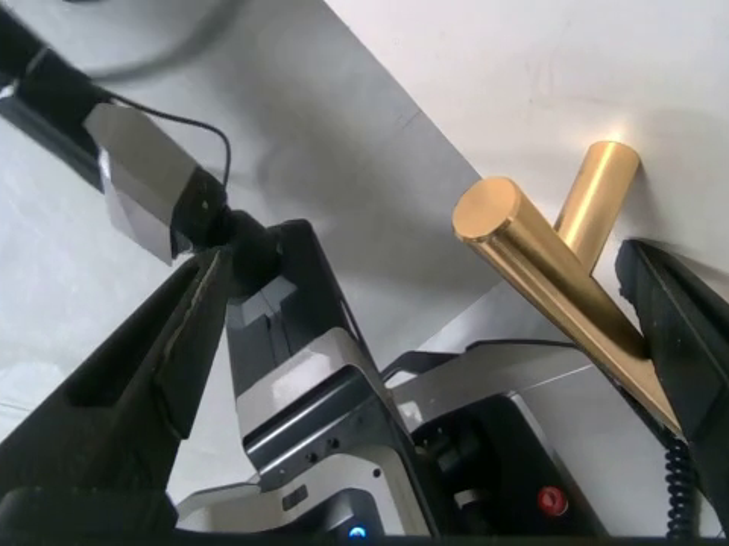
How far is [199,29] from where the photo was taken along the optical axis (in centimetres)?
55.4

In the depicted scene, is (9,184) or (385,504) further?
(9,184)

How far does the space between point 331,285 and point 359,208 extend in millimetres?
181

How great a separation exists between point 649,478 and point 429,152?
508 millimetres

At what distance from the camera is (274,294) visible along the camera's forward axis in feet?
2.096

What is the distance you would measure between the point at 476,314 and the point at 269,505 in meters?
0.570

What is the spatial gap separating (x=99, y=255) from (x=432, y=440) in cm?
57.3

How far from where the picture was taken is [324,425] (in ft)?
1.767

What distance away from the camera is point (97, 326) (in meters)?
0.875

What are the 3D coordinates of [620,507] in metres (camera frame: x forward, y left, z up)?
(0.592, -0.312, -0.287)

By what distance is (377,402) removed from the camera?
20.86 inches

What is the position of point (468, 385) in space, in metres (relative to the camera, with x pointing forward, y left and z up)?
(0.712, -0.150, -0.163)

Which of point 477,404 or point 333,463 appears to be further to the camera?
point 477,404

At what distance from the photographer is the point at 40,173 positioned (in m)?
0.675

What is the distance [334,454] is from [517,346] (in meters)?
0.308

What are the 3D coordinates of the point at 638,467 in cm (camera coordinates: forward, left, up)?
(60.4, -34.2, -24.4)

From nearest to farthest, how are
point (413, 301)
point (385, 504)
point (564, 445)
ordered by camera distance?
point (385, 504) → point (564, 445) → point (413, 301)

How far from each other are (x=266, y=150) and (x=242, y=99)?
0.258ft

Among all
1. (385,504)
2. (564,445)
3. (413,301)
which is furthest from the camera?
(413,301)

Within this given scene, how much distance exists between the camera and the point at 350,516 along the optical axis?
48.4 centimetres

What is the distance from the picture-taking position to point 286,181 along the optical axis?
2.308ft

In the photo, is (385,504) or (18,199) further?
(18,199)

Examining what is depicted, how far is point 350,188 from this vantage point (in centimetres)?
72.6
